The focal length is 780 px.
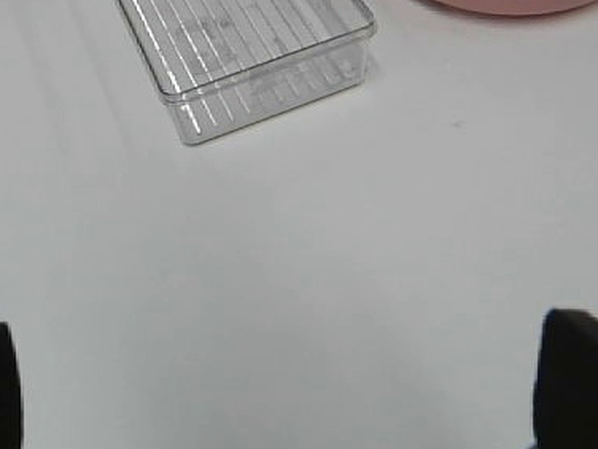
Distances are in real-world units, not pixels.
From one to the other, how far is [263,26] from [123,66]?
0.10m

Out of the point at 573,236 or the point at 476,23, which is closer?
the point at 573,236

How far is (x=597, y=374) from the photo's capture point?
0.340 ft

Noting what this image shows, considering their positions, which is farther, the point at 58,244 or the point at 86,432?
the point at 58,244

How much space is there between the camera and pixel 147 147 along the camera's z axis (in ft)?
1.53

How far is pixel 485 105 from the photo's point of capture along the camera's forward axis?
47.2 cm

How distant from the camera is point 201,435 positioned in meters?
0.37

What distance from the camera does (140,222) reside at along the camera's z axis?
436mm

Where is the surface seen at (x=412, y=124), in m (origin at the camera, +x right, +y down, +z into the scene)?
(0.068, -0.059, 0.466)

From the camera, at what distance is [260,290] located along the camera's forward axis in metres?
0.41

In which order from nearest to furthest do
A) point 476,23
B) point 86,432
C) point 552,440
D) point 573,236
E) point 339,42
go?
point 552,440 → point 86,432 → point 573,236 → point 339,42 → point 476,23

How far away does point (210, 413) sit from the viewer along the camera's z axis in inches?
14.65

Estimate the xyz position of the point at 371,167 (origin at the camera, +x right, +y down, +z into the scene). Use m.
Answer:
(0.041, -0.032, 0.450)

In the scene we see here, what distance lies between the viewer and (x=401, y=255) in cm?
41.5

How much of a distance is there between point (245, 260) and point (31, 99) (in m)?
0.19

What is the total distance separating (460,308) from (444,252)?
33 mm

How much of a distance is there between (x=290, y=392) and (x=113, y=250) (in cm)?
12.6

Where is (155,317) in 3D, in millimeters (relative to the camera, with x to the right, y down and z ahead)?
(-73, 47, 402)

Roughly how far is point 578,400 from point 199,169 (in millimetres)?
362

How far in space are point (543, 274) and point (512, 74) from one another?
5.59 inches

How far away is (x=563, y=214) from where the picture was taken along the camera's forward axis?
1.396 feet

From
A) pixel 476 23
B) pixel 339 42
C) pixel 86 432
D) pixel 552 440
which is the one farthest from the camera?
pixel 476 23

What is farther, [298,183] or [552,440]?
[298,183]
